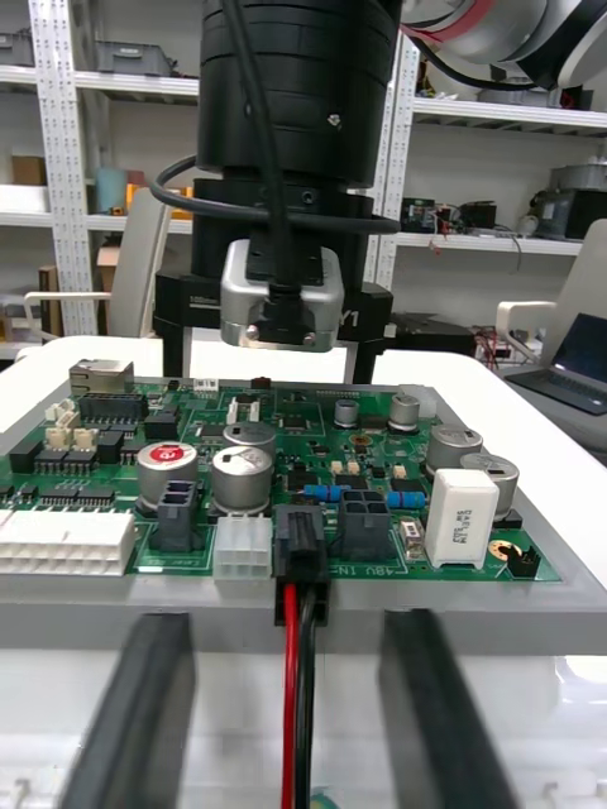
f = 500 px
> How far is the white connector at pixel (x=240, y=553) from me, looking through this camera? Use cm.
About 12.0 centimeters.
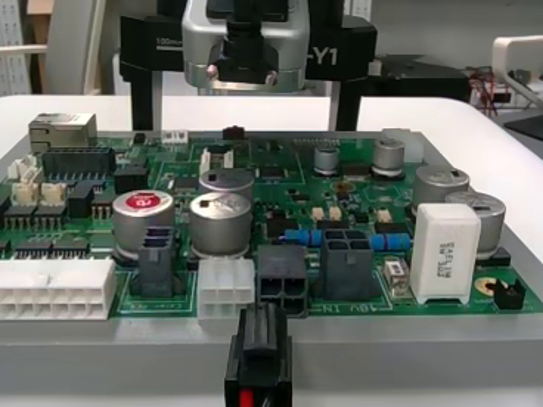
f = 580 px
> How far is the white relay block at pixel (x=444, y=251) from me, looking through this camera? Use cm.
About 14.6 centimeters.
